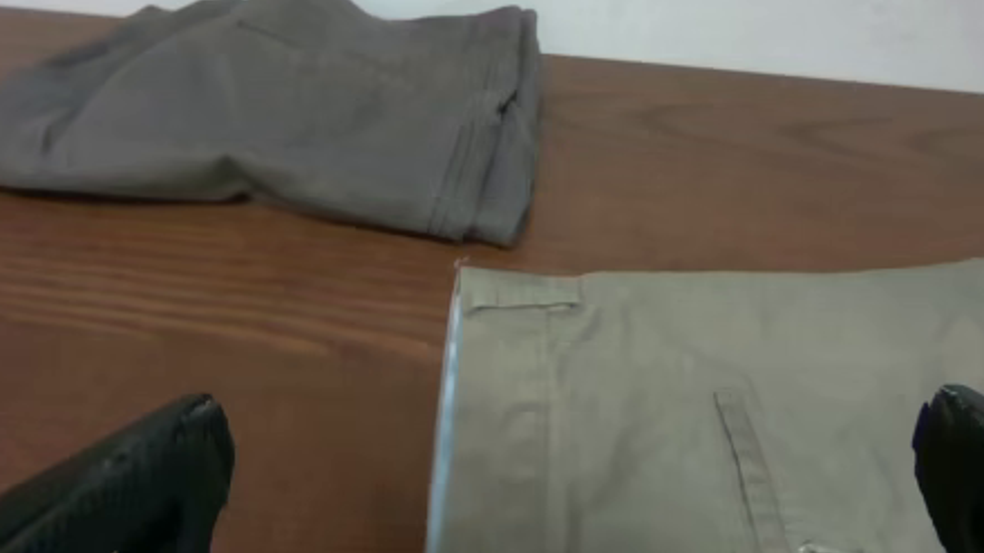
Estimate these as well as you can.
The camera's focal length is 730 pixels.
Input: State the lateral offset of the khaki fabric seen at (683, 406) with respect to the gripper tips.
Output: right by 4.5 cm
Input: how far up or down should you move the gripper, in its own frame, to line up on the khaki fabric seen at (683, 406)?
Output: down by 14.9 cm
